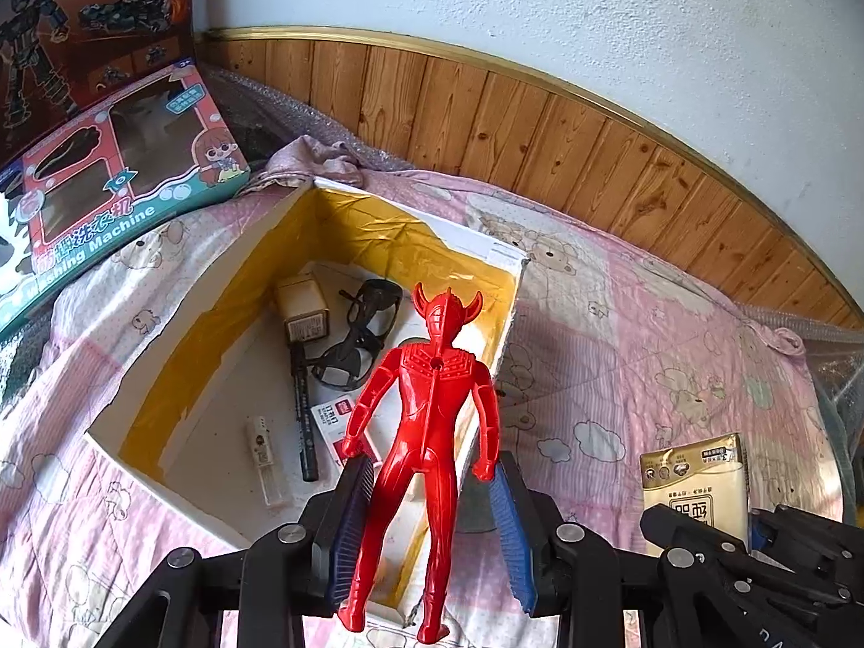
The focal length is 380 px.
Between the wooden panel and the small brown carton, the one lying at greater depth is the wooden panel.
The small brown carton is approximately 4.4 cm in width.
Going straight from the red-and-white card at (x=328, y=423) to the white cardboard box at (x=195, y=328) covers 13.9 cm.
